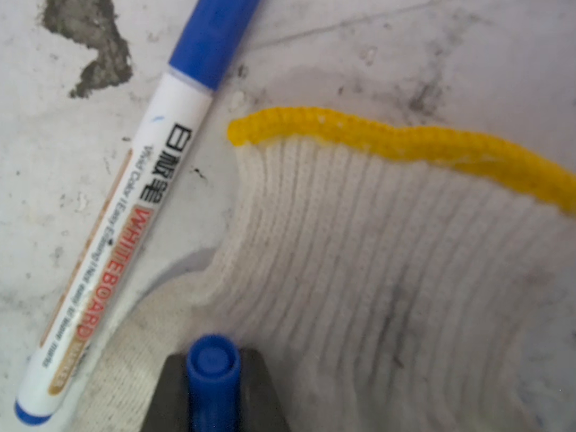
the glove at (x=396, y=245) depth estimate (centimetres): 8.8
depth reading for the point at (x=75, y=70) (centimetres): 8.7
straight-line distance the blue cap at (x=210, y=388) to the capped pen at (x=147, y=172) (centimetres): 4.7
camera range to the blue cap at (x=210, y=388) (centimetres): 8.1
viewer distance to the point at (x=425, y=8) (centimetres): 8.6
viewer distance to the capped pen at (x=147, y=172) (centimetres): 8.2
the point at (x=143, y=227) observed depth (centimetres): 8.8
